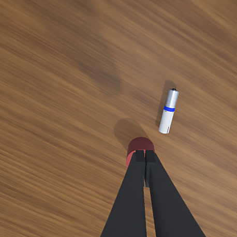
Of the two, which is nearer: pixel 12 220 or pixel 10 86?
pixel 10 86

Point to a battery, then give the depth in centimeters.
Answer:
(168,110), 16.9 centimeters

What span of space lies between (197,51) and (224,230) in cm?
22.7

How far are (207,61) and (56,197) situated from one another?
23.5 centimetres

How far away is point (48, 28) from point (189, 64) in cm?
13.3

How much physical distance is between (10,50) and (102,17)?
0.307ft

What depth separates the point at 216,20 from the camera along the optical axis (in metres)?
0.149

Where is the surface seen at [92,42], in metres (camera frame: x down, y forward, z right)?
(-0.070, 0.168, -0.023)

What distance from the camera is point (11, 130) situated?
0.688 ft

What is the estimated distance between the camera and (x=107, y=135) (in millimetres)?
198

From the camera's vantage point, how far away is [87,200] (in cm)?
23.2

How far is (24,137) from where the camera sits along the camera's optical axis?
0.211 metres

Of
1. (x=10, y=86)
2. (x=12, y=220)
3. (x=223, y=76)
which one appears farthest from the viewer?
(x=12, y=220)

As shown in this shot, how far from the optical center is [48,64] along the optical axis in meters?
0.180

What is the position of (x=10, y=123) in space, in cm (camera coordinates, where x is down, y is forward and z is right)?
(0.6, 20.7, -11.8)

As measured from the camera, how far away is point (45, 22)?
6.59 inches

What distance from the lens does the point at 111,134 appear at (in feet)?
0.645

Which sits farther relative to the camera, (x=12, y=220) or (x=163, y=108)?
(x=12, y=220)
